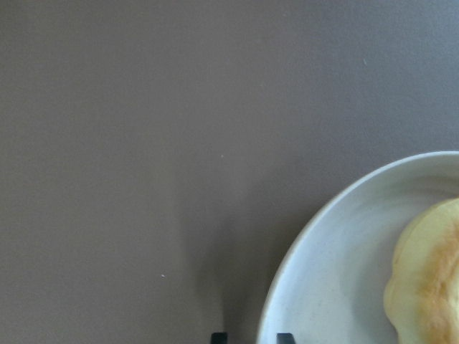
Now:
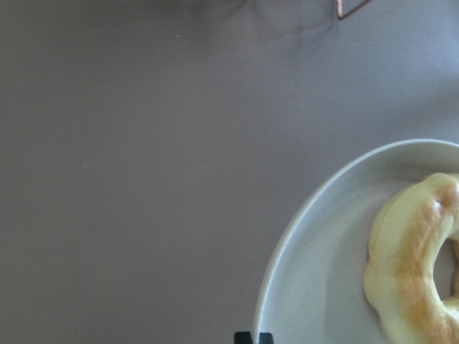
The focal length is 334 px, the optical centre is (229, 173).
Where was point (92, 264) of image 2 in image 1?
out of view
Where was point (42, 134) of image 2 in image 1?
out of view
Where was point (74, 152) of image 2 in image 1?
out of view
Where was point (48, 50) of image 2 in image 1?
out of view
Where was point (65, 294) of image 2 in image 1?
out of view
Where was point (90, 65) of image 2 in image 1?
out of view
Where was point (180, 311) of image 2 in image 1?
out of view
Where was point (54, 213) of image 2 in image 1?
out of view
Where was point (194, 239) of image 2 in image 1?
out of view
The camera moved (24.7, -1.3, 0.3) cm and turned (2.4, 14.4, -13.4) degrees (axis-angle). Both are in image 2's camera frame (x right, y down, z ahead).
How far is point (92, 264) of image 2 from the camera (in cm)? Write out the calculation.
Same point in image 1: out of view, so can't triangulate
Estimated depth ~ 24.8 cm
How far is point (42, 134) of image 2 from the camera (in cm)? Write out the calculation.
Same point in image 1: out of view, so can't triangulate
Estimated depth ~ 23.5 cm
